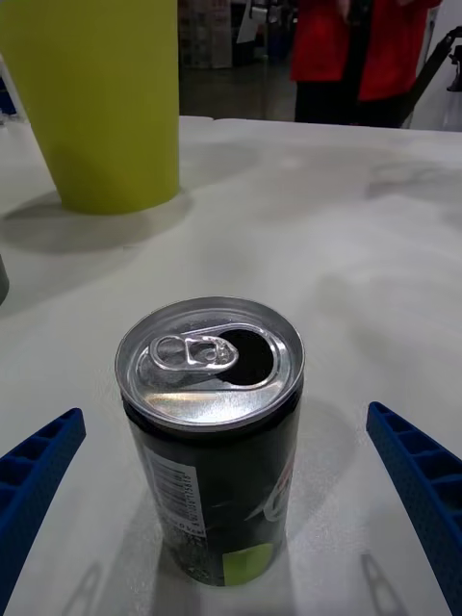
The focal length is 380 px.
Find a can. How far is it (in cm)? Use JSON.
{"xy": [212, 411], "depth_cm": 9.2}
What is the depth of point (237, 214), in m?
0.440
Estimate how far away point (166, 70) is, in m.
0.396
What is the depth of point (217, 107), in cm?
400.8
